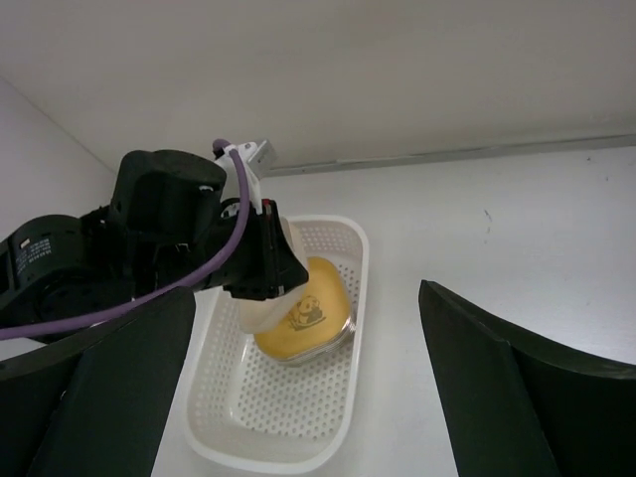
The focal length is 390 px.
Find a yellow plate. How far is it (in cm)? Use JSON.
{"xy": [314, 322], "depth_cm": 57.2}
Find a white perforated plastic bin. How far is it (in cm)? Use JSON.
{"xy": [261, 414], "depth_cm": 56.2}
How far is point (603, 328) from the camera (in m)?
0.48
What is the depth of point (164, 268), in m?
0.30
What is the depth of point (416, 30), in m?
0.54
